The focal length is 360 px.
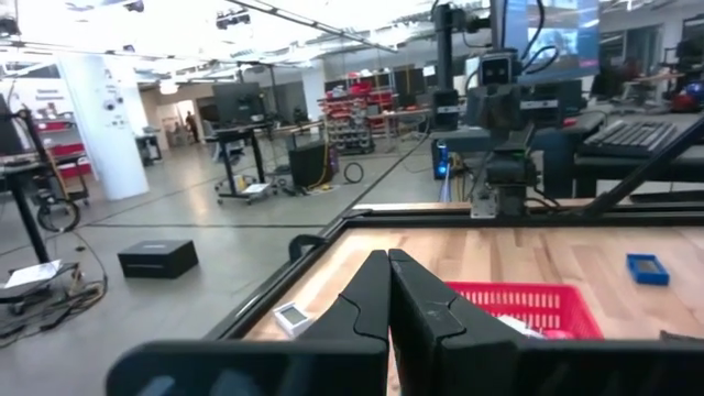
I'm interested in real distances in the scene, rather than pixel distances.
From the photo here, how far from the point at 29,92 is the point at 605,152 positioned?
6.491 m

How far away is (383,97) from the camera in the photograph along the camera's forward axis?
17.732 ft

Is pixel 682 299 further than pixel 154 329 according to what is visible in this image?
No

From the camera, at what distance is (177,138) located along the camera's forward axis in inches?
229.86

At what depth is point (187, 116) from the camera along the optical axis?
18.871 feet

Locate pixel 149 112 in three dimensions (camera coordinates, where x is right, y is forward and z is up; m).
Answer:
(-3.286, 5.634, 1.410)

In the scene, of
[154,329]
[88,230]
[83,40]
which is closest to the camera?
[154,329]

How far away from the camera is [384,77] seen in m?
5.382

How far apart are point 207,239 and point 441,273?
10.544 feet

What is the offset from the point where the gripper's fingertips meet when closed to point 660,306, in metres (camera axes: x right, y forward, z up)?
(0.362, 0.320, -0.109)

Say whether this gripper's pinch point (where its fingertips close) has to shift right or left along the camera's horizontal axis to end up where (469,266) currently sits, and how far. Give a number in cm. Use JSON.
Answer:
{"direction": "right", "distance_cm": 17.9}

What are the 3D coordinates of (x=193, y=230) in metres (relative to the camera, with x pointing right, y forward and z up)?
(-1.687, 3.692, -0.304)

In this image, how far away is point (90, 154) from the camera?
4.960 meters

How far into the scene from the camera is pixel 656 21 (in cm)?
436.3

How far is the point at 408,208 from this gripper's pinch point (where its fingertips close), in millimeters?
775

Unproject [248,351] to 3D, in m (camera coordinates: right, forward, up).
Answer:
(-0.010, 0.034, -0.015)

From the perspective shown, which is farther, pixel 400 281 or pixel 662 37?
pixel 662 37

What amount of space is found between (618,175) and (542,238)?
1.295ft

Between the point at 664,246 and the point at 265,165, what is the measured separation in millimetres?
5132

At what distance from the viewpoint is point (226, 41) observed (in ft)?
17.201

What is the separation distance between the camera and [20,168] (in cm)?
260.5

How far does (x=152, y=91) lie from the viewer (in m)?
5.566

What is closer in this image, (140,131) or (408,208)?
(408,208)

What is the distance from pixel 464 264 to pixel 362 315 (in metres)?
0.573

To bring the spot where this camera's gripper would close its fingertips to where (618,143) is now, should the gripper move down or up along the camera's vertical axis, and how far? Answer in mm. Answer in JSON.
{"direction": "up", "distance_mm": 161}

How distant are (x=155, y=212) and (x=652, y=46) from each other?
6611 mm

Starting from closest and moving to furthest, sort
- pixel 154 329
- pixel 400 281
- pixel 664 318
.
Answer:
1. pixel 400 281
2. pixel 664 318
3. pixel 154 329
